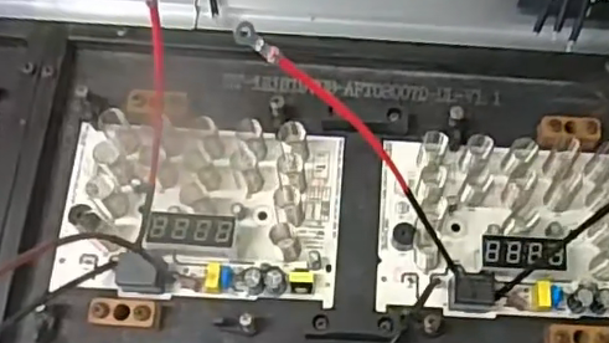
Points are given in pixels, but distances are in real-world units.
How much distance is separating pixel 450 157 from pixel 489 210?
3.5 centimetres

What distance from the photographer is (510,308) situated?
32.5 centimetres

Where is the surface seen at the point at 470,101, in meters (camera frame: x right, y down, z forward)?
(0.091, -0.038, 0.374)

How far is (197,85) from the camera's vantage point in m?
0.379

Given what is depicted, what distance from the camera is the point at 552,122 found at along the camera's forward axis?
352 millimetres

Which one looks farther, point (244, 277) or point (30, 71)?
point (30, 71)

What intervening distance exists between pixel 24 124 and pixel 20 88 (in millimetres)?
24

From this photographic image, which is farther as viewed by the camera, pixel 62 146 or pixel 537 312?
pixel 62 146

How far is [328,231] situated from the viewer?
0.347m

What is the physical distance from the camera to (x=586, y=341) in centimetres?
30.8

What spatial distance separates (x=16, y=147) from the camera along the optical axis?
371 mm

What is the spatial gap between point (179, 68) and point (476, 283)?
193 mm

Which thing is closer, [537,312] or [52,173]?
[537,312]

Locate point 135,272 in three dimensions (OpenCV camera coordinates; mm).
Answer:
(-77, 48, 326)

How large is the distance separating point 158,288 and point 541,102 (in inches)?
8.72

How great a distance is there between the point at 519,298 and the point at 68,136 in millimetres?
244

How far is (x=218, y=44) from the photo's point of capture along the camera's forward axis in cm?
39.5

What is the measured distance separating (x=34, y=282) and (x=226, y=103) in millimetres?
130

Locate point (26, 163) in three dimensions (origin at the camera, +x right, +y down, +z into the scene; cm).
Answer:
(-13.9, -0.3, 36.6)

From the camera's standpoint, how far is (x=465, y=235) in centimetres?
34.2

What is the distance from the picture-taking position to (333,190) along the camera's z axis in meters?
0.356
